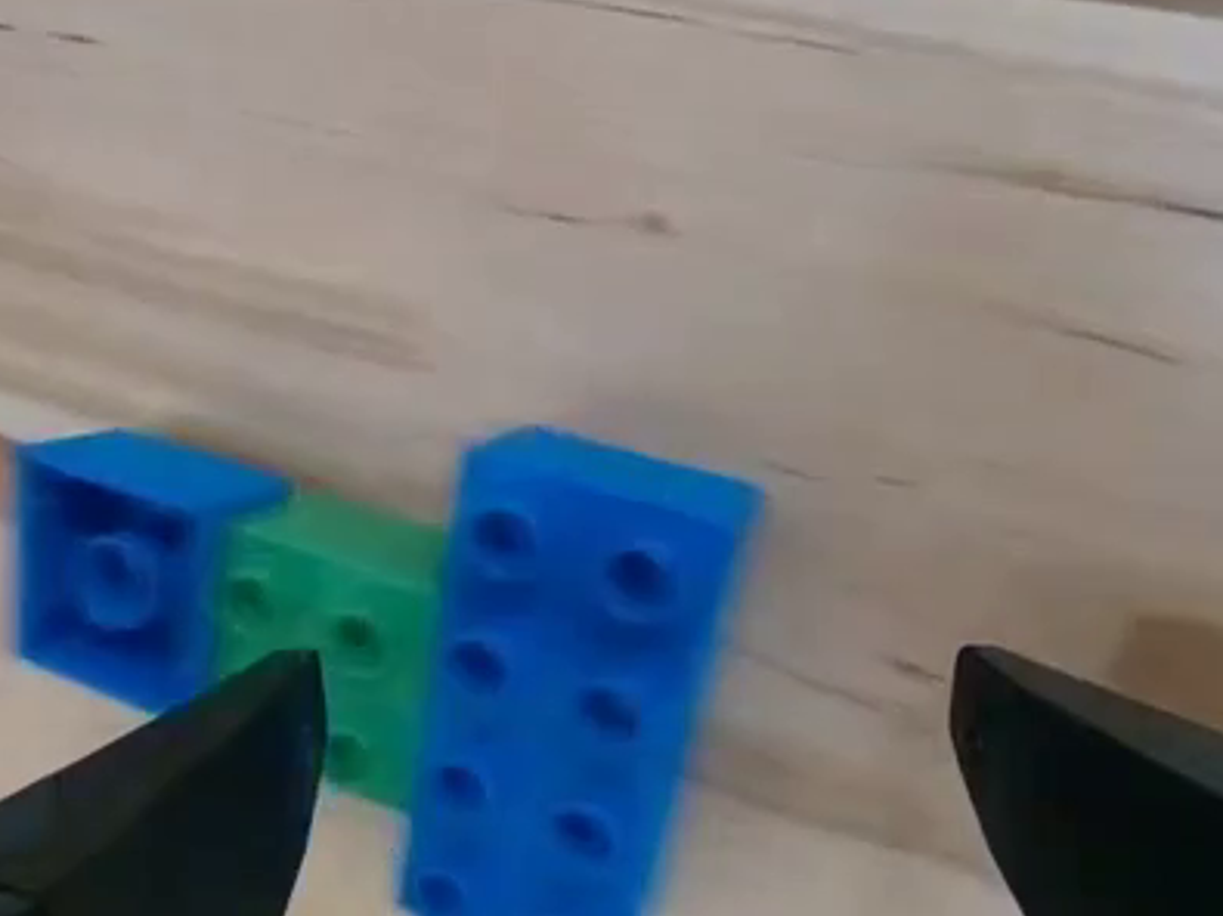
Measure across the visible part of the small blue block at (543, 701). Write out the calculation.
Actual size ≈ 3.0 cm
Edges: (434, 671), (688, 742)
Size in pixels = √((688 - 434)² + (742 - 671)²) = 264 px
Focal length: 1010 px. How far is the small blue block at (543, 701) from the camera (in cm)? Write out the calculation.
Distance = focal length · actual size / size in pixels = 1010 · 3.0 / 264 = 11.5 cm
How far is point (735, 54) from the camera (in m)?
0.113
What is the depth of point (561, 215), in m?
0.124
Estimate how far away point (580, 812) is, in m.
0.118
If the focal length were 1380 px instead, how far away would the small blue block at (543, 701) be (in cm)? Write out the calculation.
Distance = focal length · actual size / size in pixels = 1380 · 3.0 / 264 = 15.7 cm
